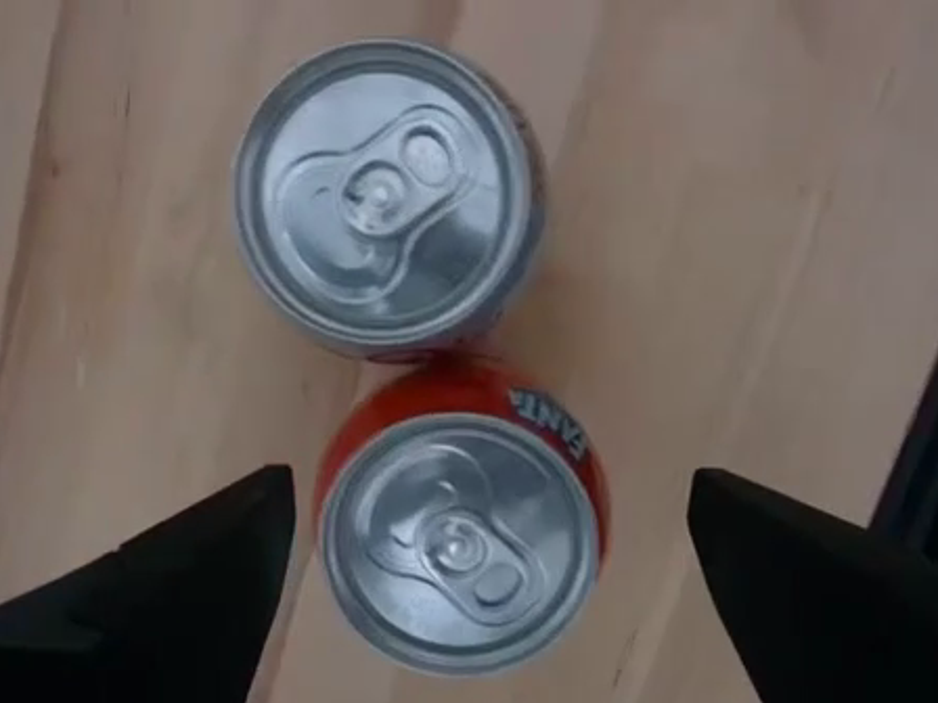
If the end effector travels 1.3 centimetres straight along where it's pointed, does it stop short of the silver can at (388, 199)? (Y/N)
Y

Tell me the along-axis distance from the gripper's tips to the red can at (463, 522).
0.7 inches

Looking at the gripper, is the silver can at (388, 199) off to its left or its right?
left

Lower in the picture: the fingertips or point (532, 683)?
point (532, 683)

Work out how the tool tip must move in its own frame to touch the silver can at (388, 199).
0.7 inches left, then 1.8 inches up, then 1.2 inches forward

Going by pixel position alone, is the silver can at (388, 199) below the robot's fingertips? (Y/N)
N

